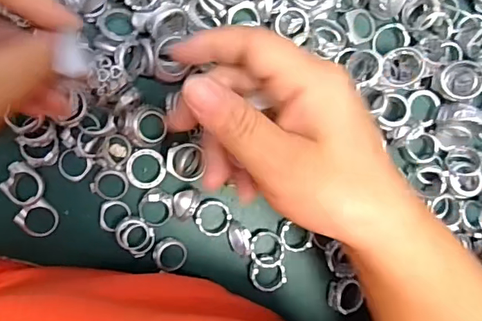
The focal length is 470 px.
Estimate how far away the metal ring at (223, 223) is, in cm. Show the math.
Endpoints: (194, 217), (232, 217)
Physical span: about 2.5 cm
Apparent span = 232 - 194 = 38 px
Depth = focal length * physical span / apparent span = 470 * 2.5 / 38 = 30.9 cm
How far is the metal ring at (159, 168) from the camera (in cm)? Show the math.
Endpoints: (125, 169), (166, 169)
Physical span: about 2.6 cm
Apparent span = 166 - 125 = 41 px
Depth = focal length * physical span / apparent span = 470 * 2.6 / 41 = 29.8 cm
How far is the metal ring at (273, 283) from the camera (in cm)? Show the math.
Endpoints: (249, 277), (287, 277)
Physical span: about 2.5 cm
Apparent span = 287 - 249 = 38 px
Depth = focal length * physical span / apparent span = 470 * 2.5 / 38 = 30.9 cm
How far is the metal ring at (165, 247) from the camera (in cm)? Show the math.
Endpoints: (152, 254), (187, 254)
Physical span: about 2.3 cm
Apparent span = 187 - 152 = 35 px
Depth = focal length * physical span / apparent span = 470 * 2.3 / 35 = 30.9 cm
